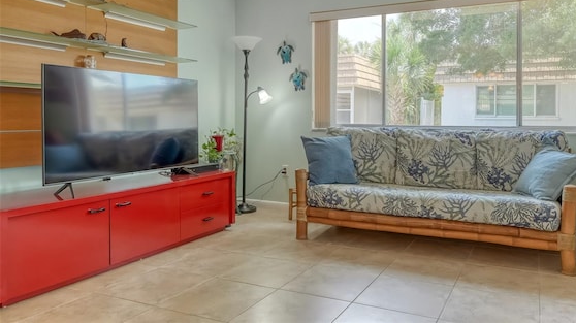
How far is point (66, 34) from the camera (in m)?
3.014
